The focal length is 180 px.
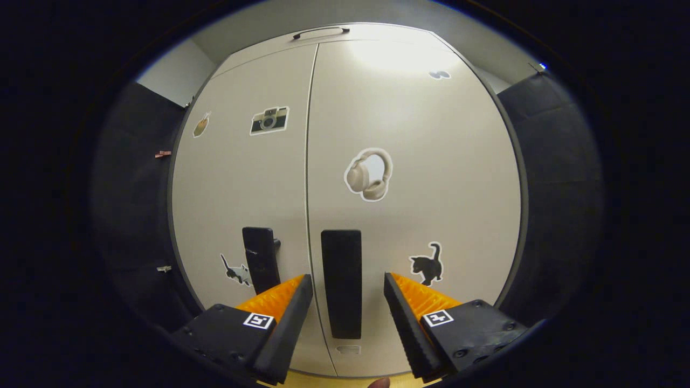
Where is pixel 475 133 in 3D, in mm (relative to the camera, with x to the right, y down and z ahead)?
(143, -81, 139)

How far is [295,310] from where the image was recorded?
77 mm

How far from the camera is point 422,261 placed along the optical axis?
0.141 m

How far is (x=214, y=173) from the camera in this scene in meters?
0.170

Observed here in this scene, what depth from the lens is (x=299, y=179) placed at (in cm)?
15.6

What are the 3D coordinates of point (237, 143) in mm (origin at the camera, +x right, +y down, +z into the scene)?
(-130, -74, 168)

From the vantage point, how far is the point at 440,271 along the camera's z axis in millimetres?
138

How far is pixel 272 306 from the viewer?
73mm

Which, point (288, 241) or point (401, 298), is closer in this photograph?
point (401, 298)

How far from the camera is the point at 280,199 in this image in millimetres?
157

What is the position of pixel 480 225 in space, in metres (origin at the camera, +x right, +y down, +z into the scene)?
(0.136, 0.031, 0.135)

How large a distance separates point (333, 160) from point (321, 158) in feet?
0.040

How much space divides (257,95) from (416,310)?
291 millimetres

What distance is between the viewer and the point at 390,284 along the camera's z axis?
0.107 meters

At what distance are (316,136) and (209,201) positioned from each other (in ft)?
0.531

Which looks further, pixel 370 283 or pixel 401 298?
pixel 370 283

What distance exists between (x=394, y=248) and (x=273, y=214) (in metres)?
0.119

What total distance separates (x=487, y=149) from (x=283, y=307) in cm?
24.0

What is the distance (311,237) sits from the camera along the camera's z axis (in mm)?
152

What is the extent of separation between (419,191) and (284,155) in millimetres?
134
